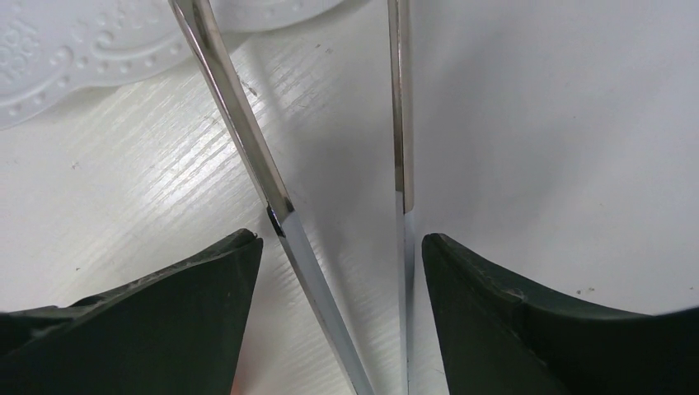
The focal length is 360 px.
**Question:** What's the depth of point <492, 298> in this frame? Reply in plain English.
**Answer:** Its depth is about 8.3 centimeters.

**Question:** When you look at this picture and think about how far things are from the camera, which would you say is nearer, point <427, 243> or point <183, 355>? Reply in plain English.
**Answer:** Point <183, 355>.

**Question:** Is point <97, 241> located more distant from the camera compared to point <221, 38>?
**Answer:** Yes.

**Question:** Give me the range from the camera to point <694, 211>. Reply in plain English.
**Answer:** Point <694, 211> sits about 15.8 centimeters away.

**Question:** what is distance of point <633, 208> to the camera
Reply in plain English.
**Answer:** Its depth is about 15.7 centimeters.

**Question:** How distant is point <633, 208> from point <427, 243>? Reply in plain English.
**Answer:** Just about 9.6 centimeters.

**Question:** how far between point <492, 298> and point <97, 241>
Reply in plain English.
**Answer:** About 16.8 centimeters.

